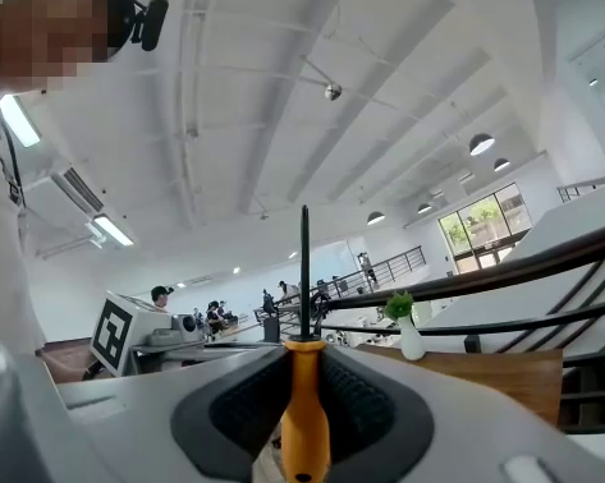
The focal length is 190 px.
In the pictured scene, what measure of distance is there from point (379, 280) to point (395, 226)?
212.2 cm

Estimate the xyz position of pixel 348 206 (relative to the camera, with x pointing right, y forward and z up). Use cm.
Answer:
(156.2, 645.9, 121.1)

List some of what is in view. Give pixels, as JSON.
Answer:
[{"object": "orange-handled screwdriver", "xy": [302, 406]}]

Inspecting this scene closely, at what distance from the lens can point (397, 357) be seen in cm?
78.1

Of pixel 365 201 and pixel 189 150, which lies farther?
pixel 365 201

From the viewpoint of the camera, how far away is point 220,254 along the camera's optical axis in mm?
5243

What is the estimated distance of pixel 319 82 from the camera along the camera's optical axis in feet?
5.98

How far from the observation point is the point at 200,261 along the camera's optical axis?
5.05 m

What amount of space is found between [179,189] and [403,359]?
424.3 centimetres

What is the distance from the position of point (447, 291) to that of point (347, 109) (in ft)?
12.28

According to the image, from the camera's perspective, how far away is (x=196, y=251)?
5.03 metres

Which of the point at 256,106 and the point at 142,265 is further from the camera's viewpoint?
the point at 142,265

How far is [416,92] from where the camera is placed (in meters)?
2.98

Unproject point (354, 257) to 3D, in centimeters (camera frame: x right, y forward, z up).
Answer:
(166.7, 600.4, -50.0)

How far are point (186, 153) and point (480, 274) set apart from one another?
3349 mm

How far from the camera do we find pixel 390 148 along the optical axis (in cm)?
435.5

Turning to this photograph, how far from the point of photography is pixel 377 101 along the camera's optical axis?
230.8 centimetres

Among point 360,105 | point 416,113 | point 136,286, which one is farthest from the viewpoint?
point 136,286
